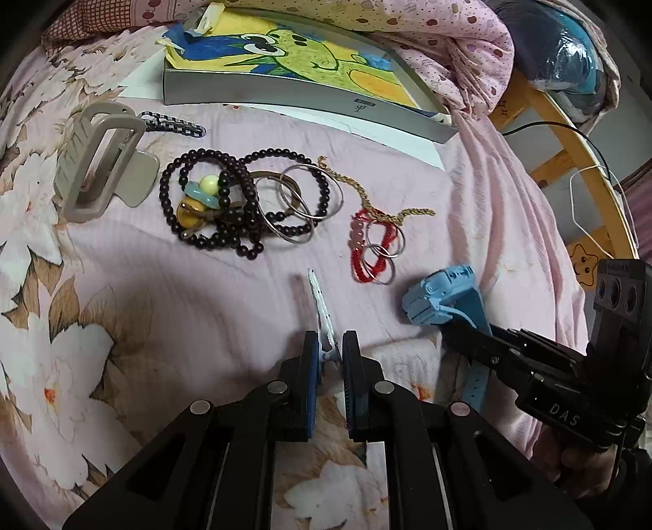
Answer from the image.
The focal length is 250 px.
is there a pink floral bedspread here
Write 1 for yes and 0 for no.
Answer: 1
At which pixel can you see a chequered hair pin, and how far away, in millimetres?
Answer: (172,122), 129 millimeters
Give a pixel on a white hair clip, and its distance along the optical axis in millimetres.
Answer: (319,310), 127 millimeters
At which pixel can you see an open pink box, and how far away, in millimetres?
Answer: Open pink box not found.
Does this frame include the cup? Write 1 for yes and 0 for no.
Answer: 0
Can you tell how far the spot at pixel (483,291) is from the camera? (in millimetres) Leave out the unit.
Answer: 193
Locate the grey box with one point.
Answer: (285,98)
